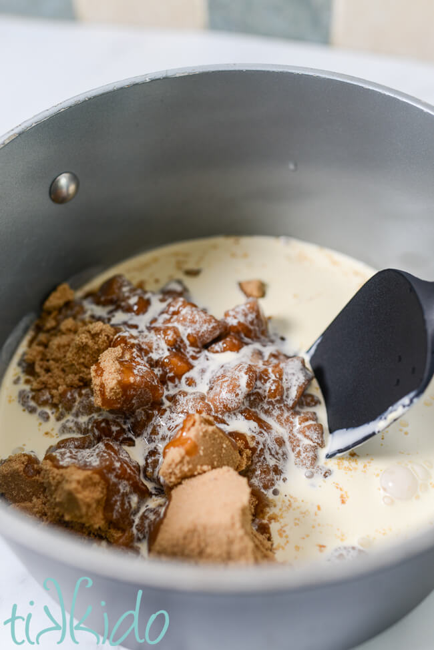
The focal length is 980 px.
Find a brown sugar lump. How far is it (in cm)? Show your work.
Position in the image: (211, 522)
Edges: (163, 518), (268, 539)
Span in pixels = √((268 - 163)² + (539 - 518)²) = 107 px
Real span ≈ 4.4 cm
Distance = focal length · real span / span in pixels = 980 · 4.4 / 107 = 40.3 cm
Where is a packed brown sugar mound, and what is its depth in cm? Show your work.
Position in the image: (63, 347)
Edges: (51, 402), (73, 291)
Span in pixels = √((73 - 51)² + (402 - 291)²) = 113 px
Real span ≈ 5.9 cm
Distance = focal length · real span / span in pixels = 980 · 5.9 / 113 = 51.2 cm
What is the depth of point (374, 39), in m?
0.665
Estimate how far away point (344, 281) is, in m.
0.567
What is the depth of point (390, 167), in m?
0.518
